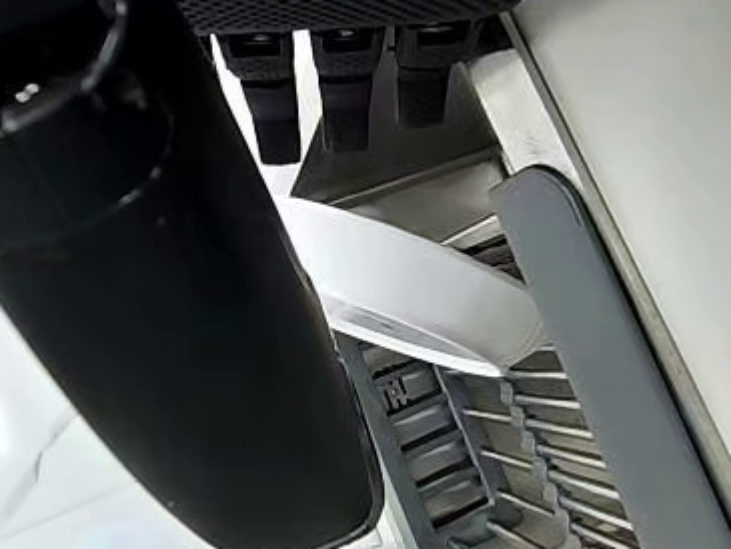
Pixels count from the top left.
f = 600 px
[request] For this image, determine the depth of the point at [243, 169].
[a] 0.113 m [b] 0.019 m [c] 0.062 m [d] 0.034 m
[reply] c
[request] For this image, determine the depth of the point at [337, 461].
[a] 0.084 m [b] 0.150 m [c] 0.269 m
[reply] a
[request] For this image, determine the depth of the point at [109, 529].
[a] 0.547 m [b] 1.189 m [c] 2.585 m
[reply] a
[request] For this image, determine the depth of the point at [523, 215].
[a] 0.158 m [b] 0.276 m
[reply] a
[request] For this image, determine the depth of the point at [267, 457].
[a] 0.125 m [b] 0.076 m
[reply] b
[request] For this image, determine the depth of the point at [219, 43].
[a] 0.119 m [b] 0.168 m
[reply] a
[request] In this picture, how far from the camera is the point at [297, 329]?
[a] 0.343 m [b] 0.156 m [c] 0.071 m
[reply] c
